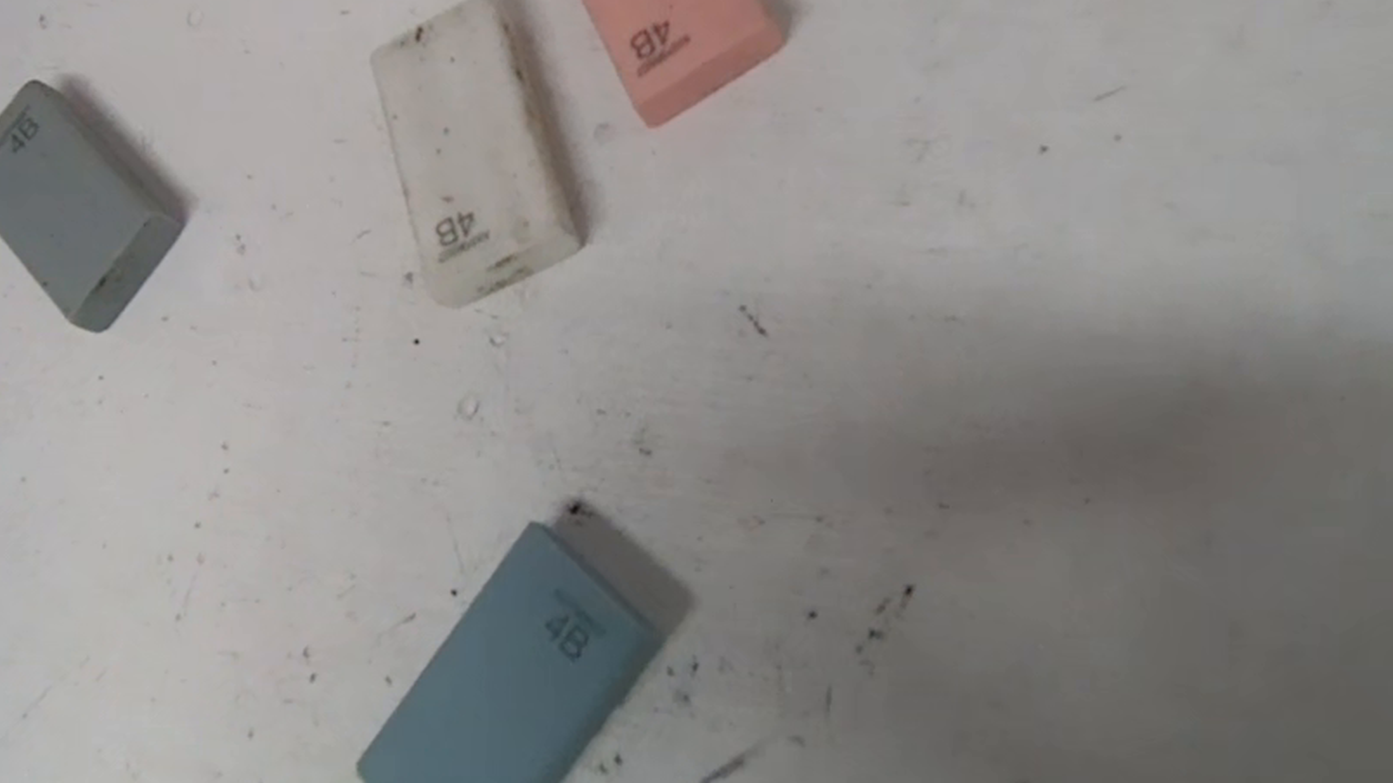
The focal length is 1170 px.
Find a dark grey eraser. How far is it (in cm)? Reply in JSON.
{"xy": [82, 212], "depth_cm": 21.6}
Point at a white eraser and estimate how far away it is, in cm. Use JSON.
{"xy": [485, 196], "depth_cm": 18.8}
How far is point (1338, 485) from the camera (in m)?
0.15
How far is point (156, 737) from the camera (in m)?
0.20
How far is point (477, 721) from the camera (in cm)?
17.0
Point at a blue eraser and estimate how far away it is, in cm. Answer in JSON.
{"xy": [520, 688], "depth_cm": 16.9}
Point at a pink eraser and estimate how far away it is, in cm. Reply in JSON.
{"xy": [681, 23], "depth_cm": 18.4}
